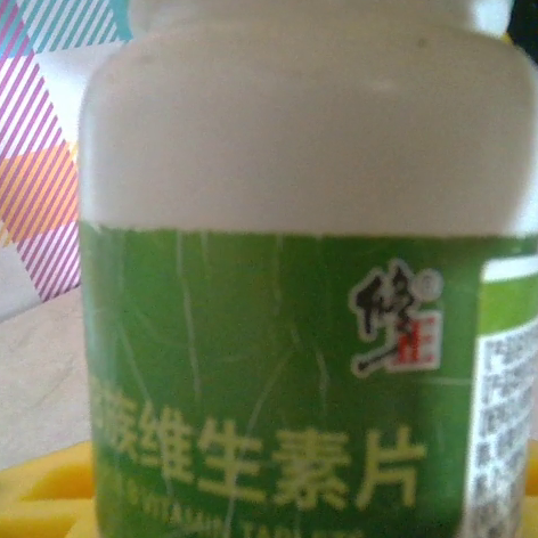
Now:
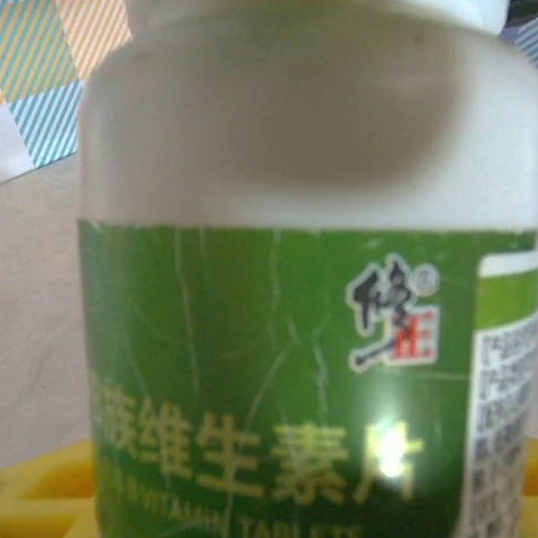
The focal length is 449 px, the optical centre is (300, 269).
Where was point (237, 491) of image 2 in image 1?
moved
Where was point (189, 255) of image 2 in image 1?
moved
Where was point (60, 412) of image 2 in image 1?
hidden
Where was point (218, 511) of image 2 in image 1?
moved
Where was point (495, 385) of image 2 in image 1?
moved
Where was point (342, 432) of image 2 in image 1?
moved
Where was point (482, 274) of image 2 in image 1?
moved
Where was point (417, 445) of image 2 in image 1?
moved
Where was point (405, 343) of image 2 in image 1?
moved
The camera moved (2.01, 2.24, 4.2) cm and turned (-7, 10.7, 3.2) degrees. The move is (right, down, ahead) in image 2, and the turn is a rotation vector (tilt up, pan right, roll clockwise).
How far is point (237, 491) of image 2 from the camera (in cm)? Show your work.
Match in image 1: it moved, so can't triangulate
Estimated depth ≈ 4.7 cm
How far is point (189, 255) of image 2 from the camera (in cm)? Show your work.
Match in image 1: it moved, so can't triangulate
Estimated depth ≈ 4.6 cm
